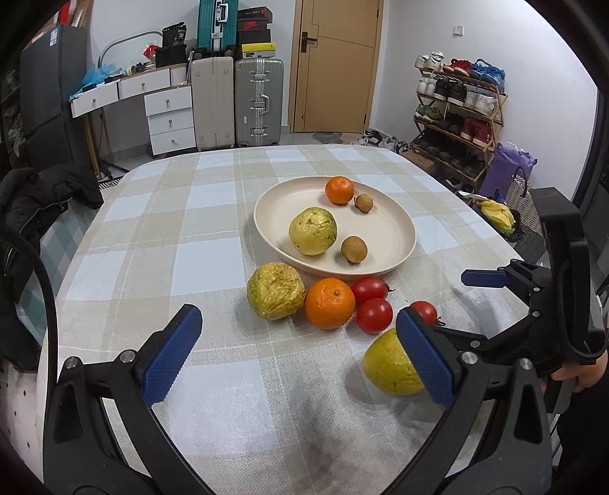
The wrinkled guava at pixel (275, 290) and the shoe rack at pixel (457, 114): how much farther off is the second one?
a. 23.1 inches
b. 10.5 inches
c. 50.7 inches
d. 111.3 inches
c
quick q: the yellow-green guava at pixel (313, 230) under 6 inches from the cam?
a. Yes
b. No
b
How far is the cream plate at pixel (396, 225) from where the picture was taken?
a. 9.8 inches
b. 13.9 inches
c. 6.9 inches
b
Looking from the camera, how much further away is the checked cloth at pixel (213, 267) than the yellow guava at pixel (388, 364)?
a. 5.0 inches
b. 7.6 inches
a
Tell me the distance from the viewpoint to point (185, 159).
a. 11.2 inches
b. 21.4 inches
c. 5.8 inches
d. 3.0 inches
b
Estimate depth: point (348, 411).
a. 3.0 inches
b. 6.2 inches
c. 4.3 inches
d. 2.1 inches
b
delta depth point (392, 77) vs point (104, 165)?
a. 8.3 inches
b. 13.8 inches
c. 22.7 inches
c
